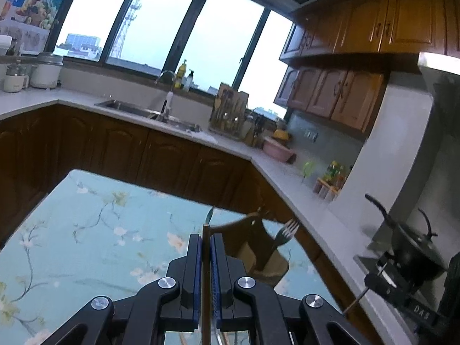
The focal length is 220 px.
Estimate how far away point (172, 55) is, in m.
1.774
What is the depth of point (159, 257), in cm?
44.4
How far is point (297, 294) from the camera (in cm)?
47.3
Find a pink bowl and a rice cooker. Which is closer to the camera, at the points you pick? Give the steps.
Pink bowl: pixel (274, 149), depth ≈ 182.1 cm
Rice cooker: pixel (46, 72), depth ≈ 123.2 cm
Compare the depths: 123.2 < 182.1
Answer: rice cooker
